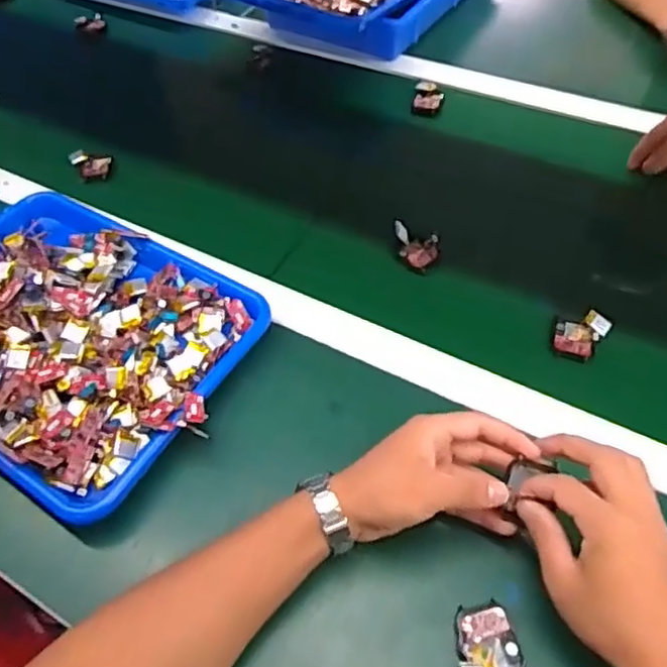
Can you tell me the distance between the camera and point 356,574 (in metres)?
0.482

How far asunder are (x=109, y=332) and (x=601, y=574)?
1.393 ft

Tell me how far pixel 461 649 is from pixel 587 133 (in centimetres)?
59.1

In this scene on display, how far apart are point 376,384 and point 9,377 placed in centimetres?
31.5

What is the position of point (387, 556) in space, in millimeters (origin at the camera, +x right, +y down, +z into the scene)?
(38, 159, 487)

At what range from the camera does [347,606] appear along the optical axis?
0.472 m

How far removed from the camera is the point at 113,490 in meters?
0.498

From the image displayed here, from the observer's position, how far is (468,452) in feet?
1.583

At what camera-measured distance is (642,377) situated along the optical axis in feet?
1.886

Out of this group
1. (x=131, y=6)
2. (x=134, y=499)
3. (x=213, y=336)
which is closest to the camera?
(x=134, y=499)

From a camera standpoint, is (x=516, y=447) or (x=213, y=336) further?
(x=213, y=336)

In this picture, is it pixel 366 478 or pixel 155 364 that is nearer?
pixel 366 478

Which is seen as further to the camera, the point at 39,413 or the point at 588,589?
the point at 39,413

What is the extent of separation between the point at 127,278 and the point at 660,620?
0.509 metres

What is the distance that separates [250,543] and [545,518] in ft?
0.631

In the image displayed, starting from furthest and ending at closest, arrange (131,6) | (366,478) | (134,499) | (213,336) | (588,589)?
(131,6)
(213,336)
(134,499)
(366,478)
(588,589)

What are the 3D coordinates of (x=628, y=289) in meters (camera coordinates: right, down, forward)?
(0.351, -0.055, 0.811)

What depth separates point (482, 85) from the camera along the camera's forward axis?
824 millimetres

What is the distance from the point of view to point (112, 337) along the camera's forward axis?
0.582 metres

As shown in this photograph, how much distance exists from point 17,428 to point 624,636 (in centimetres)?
43.8

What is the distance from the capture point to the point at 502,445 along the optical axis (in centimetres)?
46.4

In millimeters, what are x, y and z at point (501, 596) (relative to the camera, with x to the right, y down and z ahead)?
(112, 177, 467)

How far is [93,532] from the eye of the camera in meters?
0.504
